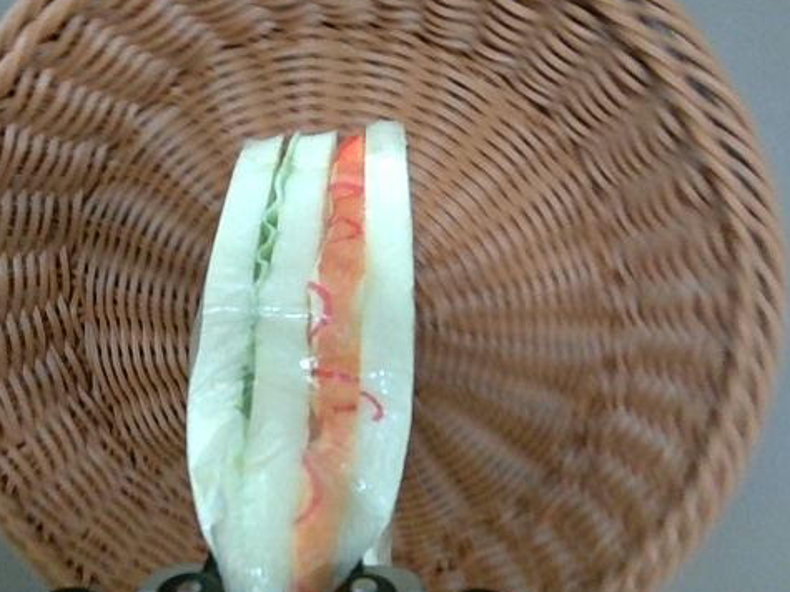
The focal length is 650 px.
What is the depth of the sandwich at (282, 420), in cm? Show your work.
Physical size ≈ 4.8 cm
Edge pixels: (186, 418), (409, 423)
Size in the image = √((409 - 186)² + (423 - 418)²) = 223 px
Depth = focal length · physical size / size in the image = 650 · 4.8 / 223 = 14.0 cm
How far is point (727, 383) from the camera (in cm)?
21.3
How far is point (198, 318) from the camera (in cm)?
15.7
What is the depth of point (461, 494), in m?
0.271
